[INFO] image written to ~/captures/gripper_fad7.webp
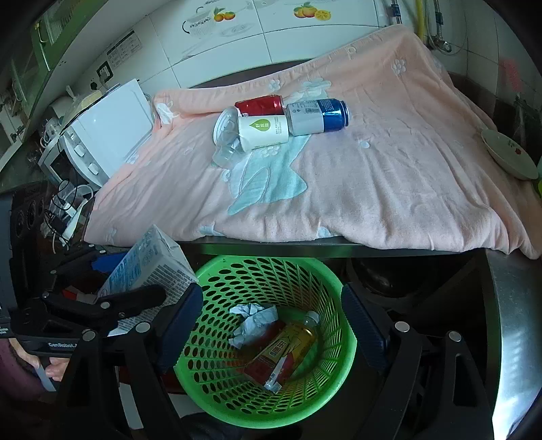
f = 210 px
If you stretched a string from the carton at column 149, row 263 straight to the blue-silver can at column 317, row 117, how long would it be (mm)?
Roughly 339 millimeters
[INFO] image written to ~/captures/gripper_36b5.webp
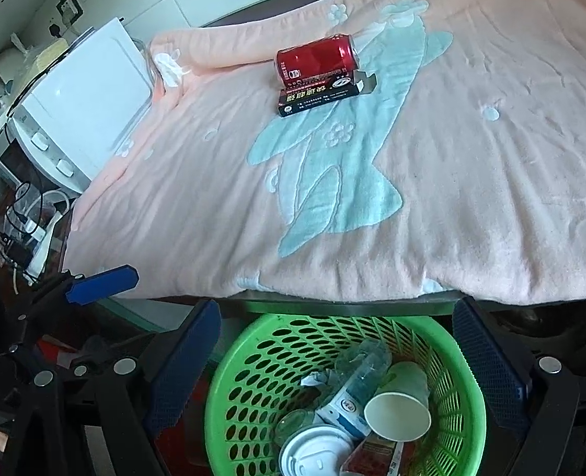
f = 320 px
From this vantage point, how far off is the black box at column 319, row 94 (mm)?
Roughly 380 millimeters
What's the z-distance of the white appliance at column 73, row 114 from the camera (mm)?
Roughly 455 millimeters
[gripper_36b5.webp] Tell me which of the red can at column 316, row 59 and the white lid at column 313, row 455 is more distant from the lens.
The red can
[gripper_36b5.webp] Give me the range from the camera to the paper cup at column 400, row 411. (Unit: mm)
Roughly 291 millimeters
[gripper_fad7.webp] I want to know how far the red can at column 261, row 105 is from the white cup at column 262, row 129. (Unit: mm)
Roughly 127 millimeters
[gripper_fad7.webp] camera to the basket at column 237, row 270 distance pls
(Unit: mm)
Roughly 353 millimeters
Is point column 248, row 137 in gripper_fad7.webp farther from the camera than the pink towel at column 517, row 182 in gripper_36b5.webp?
Yes
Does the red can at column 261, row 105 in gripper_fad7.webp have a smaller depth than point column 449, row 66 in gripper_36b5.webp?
No
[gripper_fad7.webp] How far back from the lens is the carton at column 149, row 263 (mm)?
Roughly 136 millimeters
